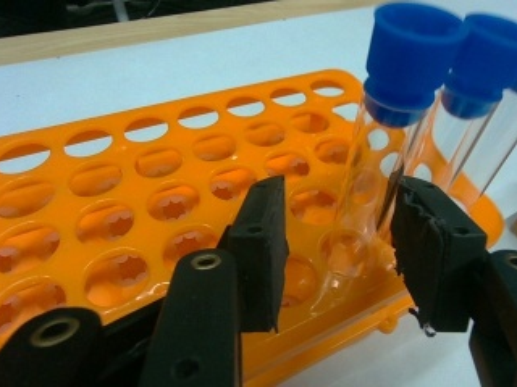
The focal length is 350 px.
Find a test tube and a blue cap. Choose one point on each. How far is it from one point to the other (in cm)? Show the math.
Test tube: pixel (500, 45), depth ~ 6.9 cm
Blue cap: pixel (424, 21), depth ~ 6.2 cm
Gap across the image ~ 1.8 cm
Depth gap = 6.9 - 6.2 = 0.7 cm
Distance = sqrt(gap across the image**2 + depth gap**2) = sqrt(1.8**2 + 0.7**2) = 1.9 cm
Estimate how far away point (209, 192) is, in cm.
13.1
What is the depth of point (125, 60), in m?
0.277
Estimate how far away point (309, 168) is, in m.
0.144
